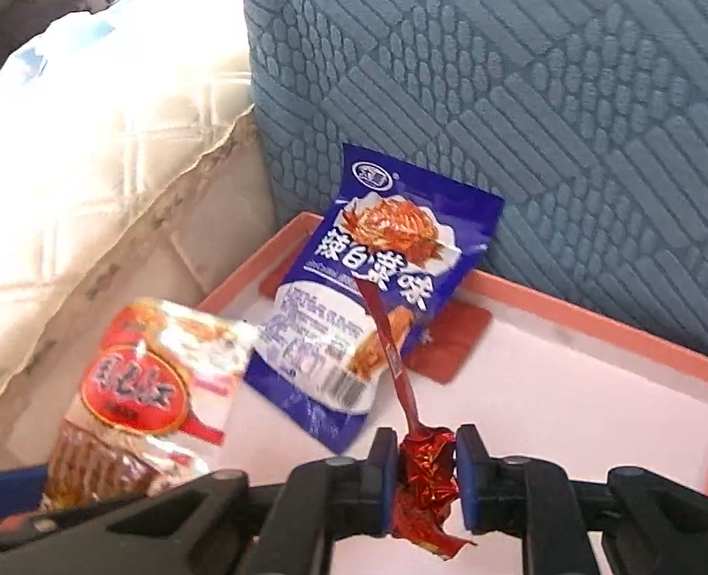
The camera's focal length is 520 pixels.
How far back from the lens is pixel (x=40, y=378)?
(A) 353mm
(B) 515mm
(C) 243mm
(C)
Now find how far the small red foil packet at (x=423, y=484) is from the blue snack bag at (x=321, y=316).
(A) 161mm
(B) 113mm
(A)
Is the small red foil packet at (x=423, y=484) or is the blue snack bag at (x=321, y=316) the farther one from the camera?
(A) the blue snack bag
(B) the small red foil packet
(A)
